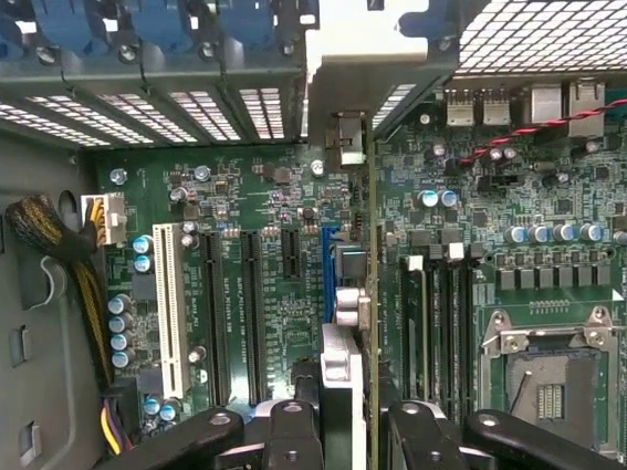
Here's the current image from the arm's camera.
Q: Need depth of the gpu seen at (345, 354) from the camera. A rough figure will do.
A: 13 centimetres
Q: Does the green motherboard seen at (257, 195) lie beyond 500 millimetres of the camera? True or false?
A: false
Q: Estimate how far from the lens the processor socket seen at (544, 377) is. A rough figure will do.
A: 23 centimetres
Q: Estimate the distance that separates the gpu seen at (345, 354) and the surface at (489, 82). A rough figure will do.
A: 14 centimetres
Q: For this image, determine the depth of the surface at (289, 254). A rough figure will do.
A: 22 centimetres
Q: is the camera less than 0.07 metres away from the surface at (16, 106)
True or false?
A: false
